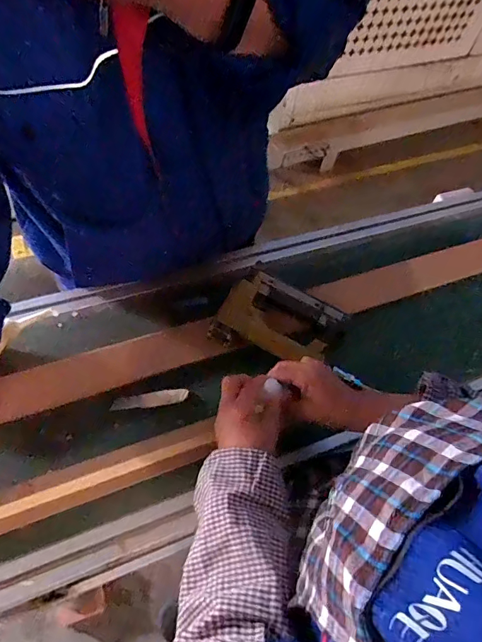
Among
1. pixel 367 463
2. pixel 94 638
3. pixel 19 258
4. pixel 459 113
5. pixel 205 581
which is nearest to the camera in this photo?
pixel 367 463

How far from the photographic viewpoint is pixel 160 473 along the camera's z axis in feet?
1.69

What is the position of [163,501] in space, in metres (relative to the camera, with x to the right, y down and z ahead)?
(-0.098, 0.228, 0.511)

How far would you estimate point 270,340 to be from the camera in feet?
1.96

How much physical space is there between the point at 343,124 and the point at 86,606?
2050mm

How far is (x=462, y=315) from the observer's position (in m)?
0.70

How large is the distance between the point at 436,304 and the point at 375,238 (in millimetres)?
165

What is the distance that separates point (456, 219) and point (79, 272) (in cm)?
73.9

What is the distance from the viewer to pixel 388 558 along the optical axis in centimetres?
19.8

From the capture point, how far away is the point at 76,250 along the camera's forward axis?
0.58 metres

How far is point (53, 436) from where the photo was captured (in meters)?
0.53

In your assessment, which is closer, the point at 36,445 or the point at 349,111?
the point at 36,445

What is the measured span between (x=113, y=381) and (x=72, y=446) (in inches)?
3.95

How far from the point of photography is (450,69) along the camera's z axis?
1842 mm

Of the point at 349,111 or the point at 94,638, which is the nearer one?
the point at 94,638

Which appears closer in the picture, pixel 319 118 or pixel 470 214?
pixel 470 214

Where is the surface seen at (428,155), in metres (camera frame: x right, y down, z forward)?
(0.945, -0.836, 2.046)

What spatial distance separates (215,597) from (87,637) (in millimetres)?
1025

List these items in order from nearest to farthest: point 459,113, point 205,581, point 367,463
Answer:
1. point 367,463
2. point 205,581
3. point 459,113

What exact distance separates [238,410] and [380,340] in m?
0.33

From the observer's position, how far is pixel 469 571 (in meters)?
0.17

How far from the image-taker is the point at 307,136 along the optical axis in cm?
179.8

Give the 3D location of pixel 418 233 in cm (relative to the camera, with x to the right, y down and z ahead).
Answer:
(34.8, -17.1, 79.5)
